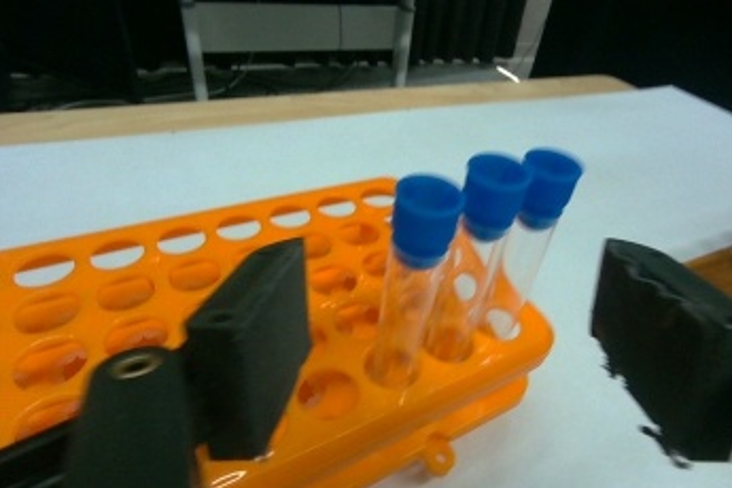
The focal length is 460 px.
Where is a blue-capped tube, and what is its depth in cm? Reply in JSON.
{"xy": [429, 196], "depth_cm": 10.8}
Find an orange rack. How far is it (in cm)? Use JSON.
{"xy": [83, 298], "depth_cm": 15.4}
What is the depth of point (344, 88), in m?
2.043
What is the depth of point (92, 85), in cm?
146.6
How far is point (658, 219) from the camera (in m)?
0.341
